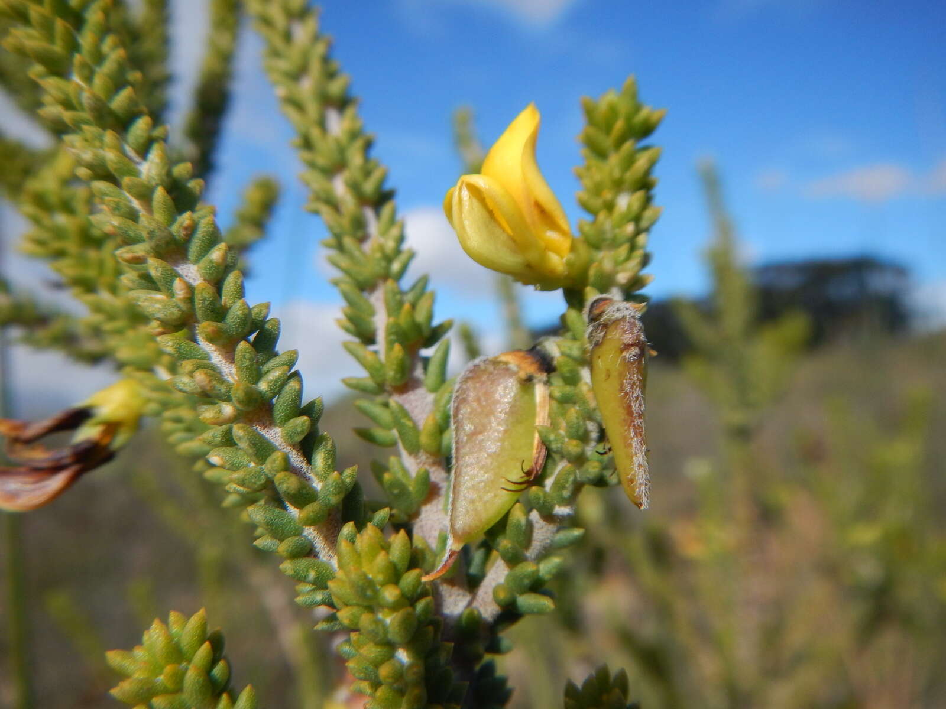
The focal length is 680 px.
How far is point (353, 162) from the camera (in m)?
0.049
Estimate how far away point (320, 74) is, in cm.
5.2
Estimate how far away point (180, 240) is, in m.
0.034
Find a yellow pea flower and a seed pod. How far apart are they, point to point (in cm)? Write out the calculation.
Yellow pea flower: at (512, 211), depth ≈ 3.6 cm
Seed pod: at (495, 441), depth ≈ 3.5 cm
Difference across the image ≈ 1.2 cm
Depth difference = 3.6 - 3.5 = 0.1 cm
Straight-line distance = sqrt(difference across the image^2 + depth difference^2) = sqrt(1.2^2 + 0.1^2) = 1.2 cm
